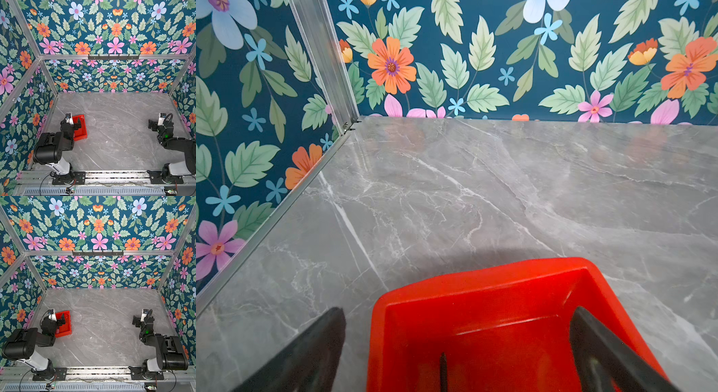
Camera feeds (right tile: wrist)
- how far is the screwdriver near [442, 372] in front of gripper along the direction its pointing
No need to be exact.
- 21 millimeters
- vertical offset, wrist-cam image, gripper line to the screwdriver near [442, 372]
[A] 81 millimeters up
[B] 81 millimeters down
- B
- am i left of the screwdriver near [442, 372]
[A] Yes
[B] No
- B
